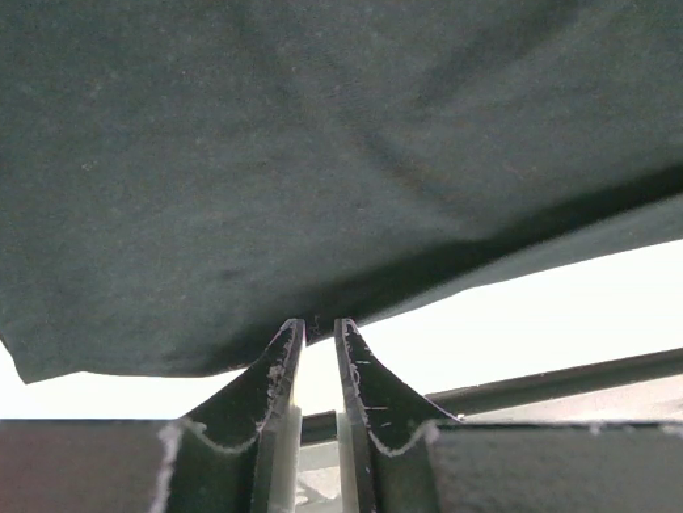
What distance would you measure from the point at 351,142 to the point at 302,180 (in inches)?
1.13

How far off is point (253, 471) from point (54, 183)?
7.74 inches

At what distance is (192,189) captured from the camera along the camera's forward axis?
0.701ft

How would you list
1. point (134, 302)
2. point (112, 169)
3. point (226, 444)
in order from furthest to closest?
1. point (134, 302)
2. point (112, 169)
3. point (226, 444)

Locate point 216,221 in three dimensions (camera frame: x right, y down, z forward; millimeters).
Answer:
(-57, -17, 225)

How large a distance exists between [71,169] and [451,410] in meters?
0.29

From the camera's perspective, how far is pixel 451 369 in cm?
33.0

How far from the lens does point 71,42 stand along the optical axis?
0.554 ft

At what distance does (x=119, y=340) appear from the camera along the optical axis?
0.843 feet

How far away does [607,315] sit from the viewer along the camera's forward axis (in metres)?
0.32

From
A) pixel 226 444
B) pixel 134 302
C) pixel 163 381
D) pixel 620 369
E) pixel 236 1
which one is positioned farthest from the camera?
pixel 620 369

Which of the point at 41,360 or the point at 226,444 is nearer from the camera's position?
the point at 226,444

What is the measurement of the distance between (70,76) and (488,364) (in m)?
0.30

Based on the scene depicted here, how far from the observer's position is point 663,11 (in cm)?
19.7

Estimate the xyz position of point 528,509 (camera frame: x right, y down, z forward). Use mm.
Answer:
(11, 15, 28)

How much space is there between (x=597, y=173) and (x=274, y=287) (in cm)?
17.8

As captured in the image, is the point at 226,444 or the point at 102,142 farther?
the point at 102,142

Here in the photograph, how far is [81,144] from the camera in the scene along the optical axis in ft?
0.63

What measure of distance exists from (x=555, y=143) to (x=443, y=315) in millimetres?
118

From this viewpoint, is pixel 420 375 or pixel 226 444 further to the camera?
pixel 420 375

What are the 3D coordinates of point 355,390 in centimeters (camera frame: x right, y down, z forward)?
(0.3, 2.3, 8.2)

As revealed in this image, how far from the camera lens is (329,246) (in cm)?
24.5

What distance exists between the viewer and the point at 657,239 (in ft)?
0.92
